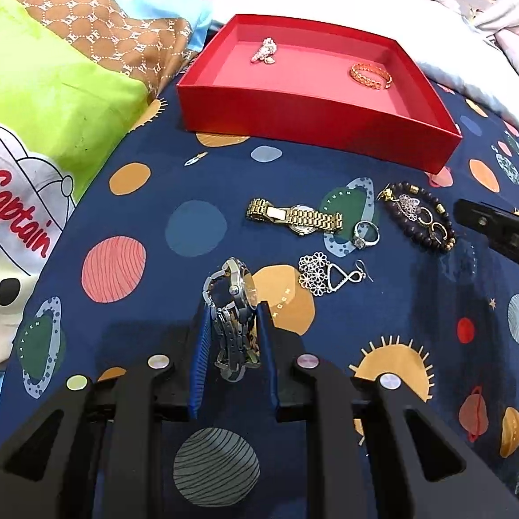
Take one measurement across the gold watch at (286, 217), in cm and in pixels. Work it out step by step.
Real span ≈ 6.6 cm
Edge pixels: (246, 210), (344, 228)
Span in pixels = √((344 - 246)² + (228 - 210)²) = 100 px
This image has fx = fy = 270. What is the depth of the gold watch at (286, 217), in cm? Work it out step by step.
Distance = focal length · real span / span in pixels = 270 · 6.6 / 100 = 17.8 cm
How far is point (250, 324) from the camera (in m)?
0.115
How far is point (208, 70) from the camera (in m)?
0.245
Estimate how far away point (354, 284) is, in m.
0.158
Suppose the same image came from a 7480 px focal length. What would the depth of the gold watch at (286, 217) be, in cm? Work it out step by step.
Distance = focal length · real span / span in pixels = 7480 · 6.6 / 100 = 493.7 cm
